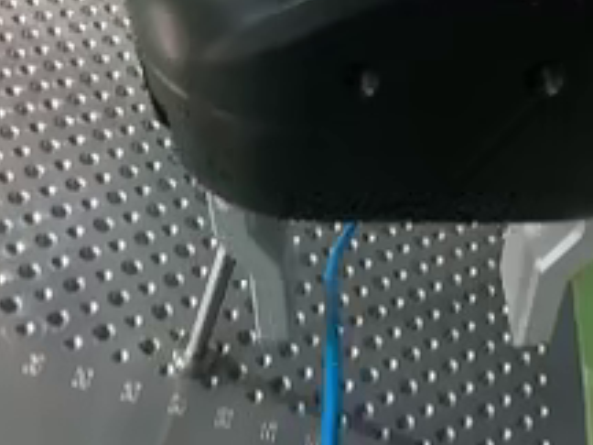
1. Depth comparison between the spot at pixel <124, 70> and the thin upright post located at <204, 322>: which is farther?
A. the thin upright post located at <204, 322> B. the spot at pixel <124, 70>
B
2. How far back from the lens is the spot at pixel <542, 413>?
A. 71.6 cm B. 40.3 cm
B
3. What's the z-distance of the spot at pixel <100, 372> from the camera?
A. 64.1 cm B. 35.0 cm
B
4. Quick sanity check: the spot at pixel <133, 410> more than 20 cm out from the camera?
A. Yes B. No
A
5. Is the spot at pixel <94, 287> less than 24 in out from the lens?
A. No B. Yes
B
